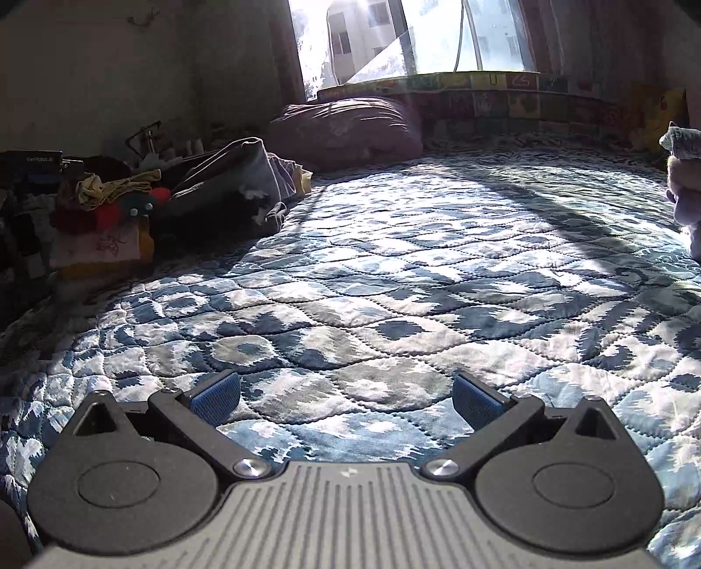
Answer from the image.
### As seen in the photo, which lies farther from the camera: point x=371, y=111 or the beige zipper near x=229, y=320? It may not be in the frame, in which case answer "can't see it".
can't see it

